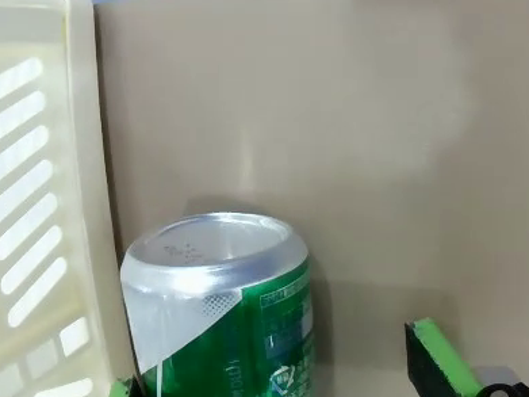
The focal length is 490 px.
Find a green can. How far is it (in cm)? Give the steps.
Pixel: (233, 377)
Opposite edges: (139, 365), (313, 361)
Size in the image = √((313 − 139)² + (365 − 361)²) = 174 px
True size ≈ 4.3 cm
Distance from the camera = focal length × true size ÷ size in the image = 490 × 4.3 ÷ 174 = 12.1 cm
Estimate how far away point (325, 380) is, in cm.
15.7
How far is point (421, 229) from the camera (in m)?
0.134
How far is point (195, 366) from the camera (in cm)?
11.5
